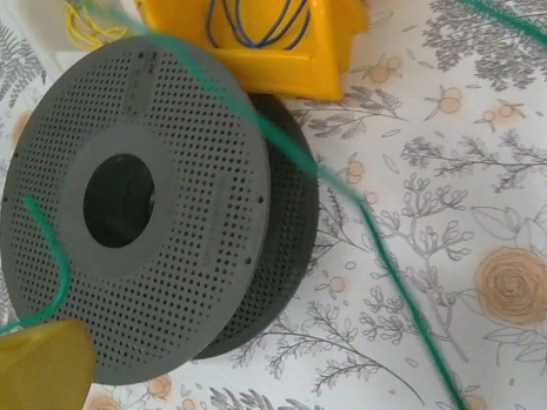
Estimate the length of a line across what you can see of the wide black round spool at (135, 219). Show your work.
Real span ≈ 20.3 cm
Opposite edges: (28, 123), (260, 330)
Span in pixels = √((260 − 28)² + (330 − 123)²) = 311 px
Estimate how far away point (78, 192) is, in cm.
27.6
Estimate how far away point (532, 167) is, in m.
0.241
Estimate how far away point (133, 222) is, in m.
0.305
